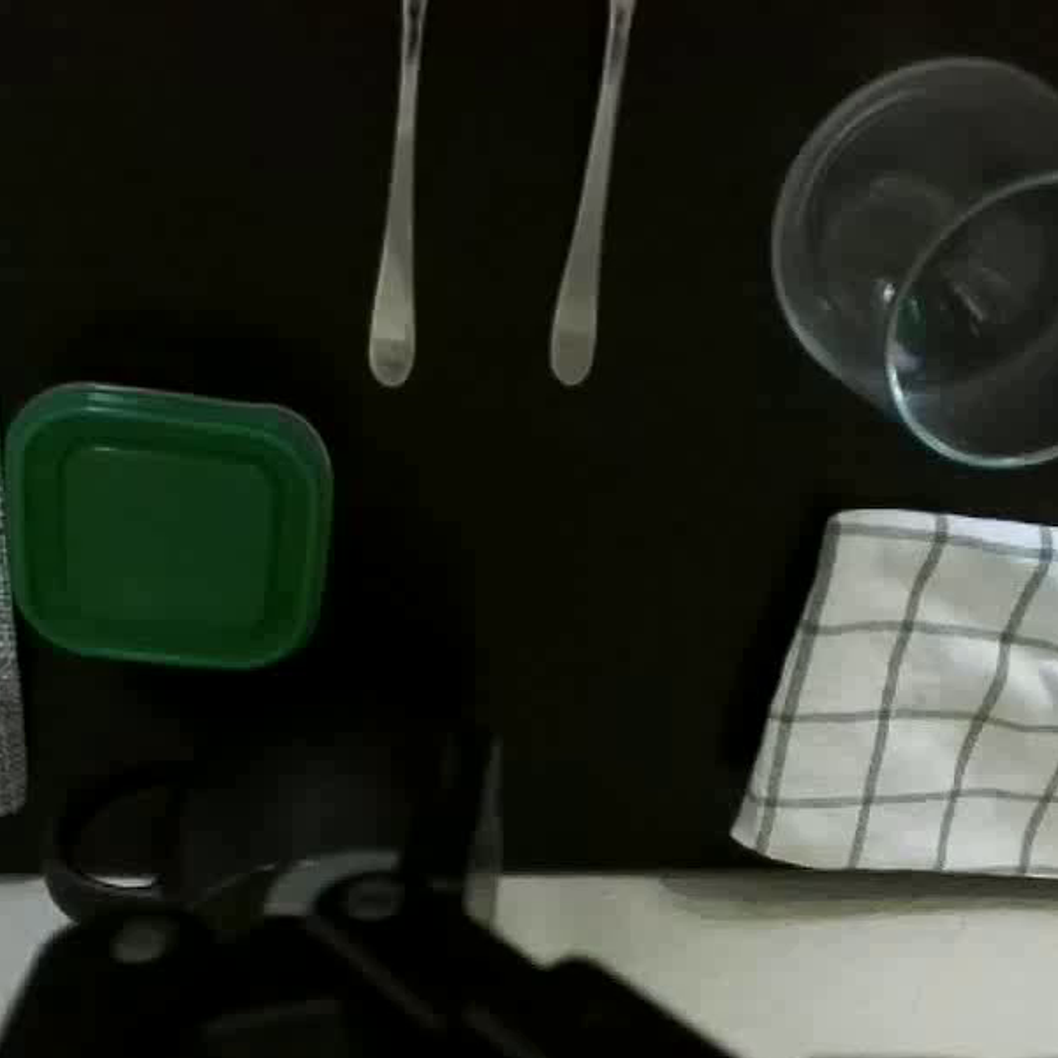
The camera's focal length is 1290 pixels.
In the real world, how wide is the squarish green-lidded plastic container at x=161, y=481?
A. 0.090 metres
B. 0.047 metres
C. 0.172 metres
A.
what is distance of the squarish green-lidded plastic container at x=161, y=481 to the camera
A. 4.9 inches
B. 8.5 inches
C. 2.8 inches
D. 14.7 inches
D.
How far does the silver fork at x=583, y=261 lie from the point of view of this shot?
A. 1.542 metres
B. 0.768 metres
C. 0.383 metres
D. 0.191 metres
C.
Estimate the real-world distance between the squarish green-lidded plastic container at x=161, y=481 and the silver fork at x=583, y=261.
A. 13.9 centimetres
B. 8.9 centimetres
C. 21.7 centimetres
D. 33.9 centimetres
A.
